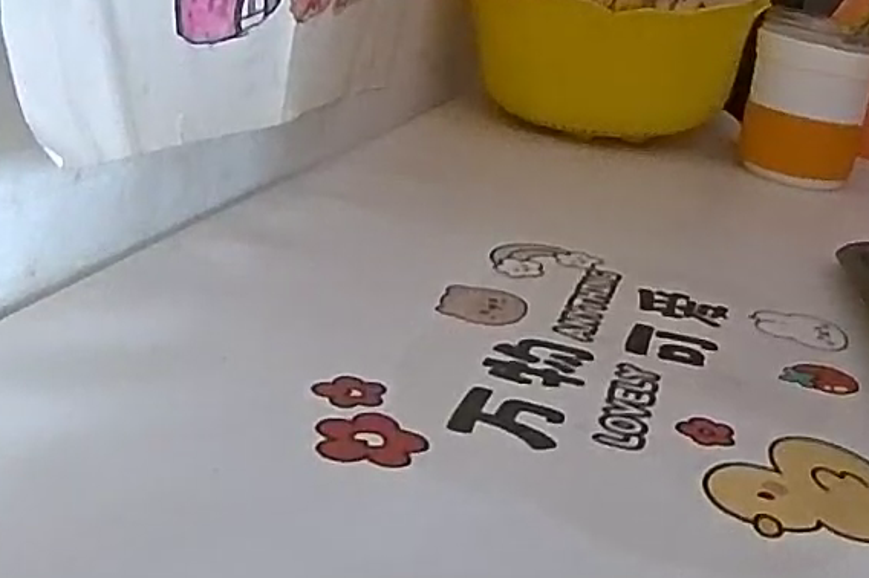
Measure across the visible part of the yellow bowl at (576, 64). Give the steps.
True span ≈ 16.8 cm
Edge pixels: (476, 37), (736, 69)
Span in the image = sqrt((736 - 476)^2 + (69 - 37)^2) = 262 px
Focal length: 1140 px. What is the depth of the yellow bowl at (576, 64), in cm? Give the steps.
Depth = focal length * true span / span in the image = 1140 * 16.8 / 262 = 73.1 cm
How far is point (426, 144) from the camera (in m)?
0.66
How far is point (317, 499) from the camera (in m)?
0.27
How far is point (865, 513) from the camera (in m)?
0.32
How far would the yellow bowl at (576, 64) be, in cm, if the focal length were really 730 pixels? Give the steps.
Depth = focal length * true span / span in the image = 730 * 16.8 / 262 = 46.8 cm
